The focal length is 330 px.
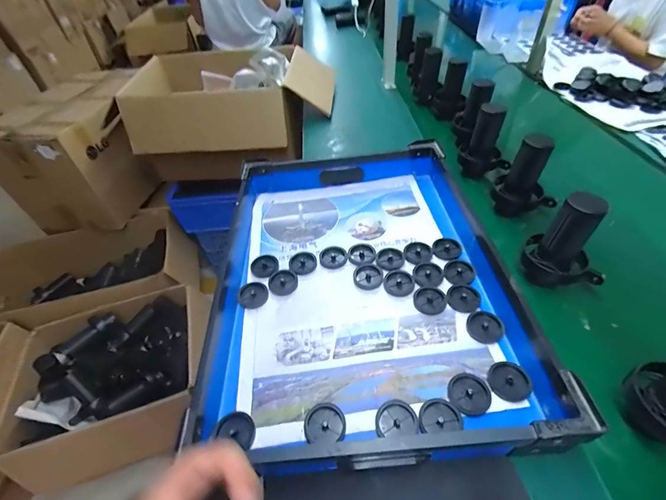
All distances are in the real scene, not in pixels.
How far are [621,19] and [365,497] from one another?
1754 millimetres

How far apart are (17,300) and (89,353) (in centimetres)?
59.7

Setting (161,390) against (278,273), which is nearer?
(278,273)

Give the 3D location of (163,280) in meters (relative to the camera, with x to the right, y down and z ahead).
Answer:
(-0.598, 0.107, 1.164)

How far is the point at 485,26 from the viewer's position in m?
1.417

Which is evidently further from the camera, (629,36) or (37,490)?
(629,36)

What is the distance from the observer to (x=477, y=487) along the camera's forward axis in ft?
1.254

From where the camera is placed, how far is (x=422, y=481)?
38.9cm

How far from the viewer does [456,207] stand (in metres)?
0.663

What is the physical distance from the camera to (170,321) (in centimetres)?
112.7

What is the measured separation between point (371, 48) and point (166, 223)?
3.818ft

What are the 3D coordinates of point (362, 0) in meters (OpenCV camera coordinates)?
(0.115, -0.991, 1.316)

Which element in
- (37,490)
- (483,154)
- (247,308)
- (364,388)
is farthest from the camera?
(37,490)

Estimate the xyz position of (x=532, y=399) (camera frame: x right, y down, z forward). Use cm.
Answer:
(26.3, 19.7, 43.7)

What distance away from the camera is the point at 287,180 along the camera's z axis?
0.795m

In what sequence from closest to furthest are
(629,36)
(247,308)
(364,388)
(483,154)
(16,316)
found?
(364,388) → (247,308) → (483,154) → (16,316) → (629,36)

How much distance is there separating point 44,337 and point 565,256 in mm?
1442

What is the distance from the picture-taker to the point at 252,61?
126.6 cm

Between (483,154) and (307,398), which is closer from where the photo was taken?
(307,398)

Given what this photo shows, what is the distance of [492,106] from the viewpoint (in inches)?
28.14

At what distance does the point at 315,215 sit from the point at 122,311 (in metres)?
0.860

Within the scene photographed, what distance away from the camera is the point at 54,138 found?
3.481ft

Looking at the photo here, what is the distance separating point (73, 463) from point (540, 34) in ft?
6.339
